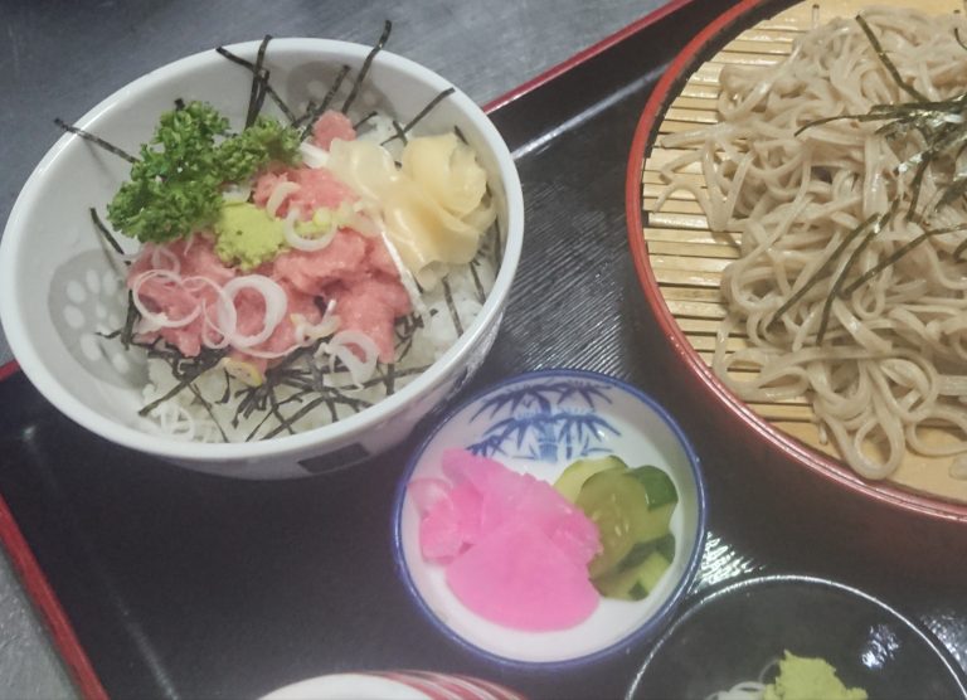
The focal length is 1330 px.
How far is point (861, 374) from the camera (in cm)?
42.6
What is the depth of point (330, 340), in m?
0.396
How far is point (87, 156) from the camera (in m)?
0.408
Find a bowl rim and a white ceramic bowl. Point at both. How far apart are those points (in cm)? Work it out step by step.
Bowl rim: pixel (626, 640), depth ≈ 37.6 cm
White ceramic bowl: pixel (547, 462), depth ≈ 43.0 cm
Offset across the image ≈ 5.0 cm
Depth offset = 43.0 - 37.6 = 5.4 cm
Distance = √(offset across the image² + depth offset²) = √(5.0² + 5.4²) = 7.4 cm
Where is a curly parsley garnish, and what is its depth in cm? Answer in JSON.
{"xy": [193, 170], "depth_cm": 38.8}
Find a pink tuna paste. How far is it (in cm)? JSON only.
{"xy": [294, 273], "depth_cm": 39.1}
